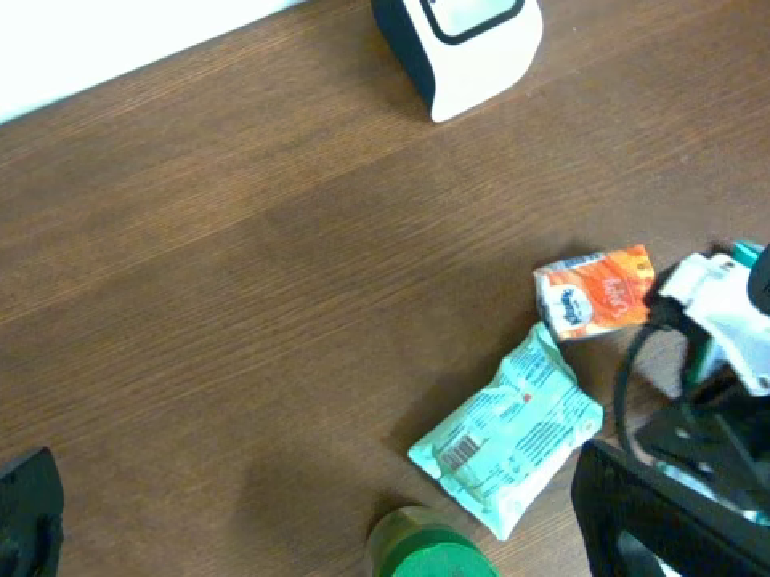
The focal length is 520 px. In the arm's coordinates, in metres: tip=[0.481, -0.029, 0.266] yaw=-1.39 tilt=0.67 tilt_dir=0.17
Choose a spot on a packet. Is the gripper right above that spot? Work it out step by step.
Packet: pixel (491, 454)
Where the gripper would land: (315, 421)
Offset right in the image ≈ 0.115 m
Offset up in the image ≈ -0.019 m
Image right, in the arm's axes = (cos(yaw), sin(yaw)) = (cos(-1.39), sin(-1.39)) = (0.180, -0.984)
Image up, in the arm's axes = (-sin(yaw), cos(yaw)) = (0.984, 0.180)
Move = offset right × image right + offset up × image up = 0.115 × (0.180, -0.984) + (-0.019) × (0.984, 0.180) = (0.002, -0.117) m
New position = tip + move = (0.481, -0.029) + (0.002, -0.117) = (0.483, -0.146) m
Distance to move = √(0.002² + (-0.117)²) = 0.117 m
Lined up (within 0.02 m)? 0.117 ≥ 0.02, so no
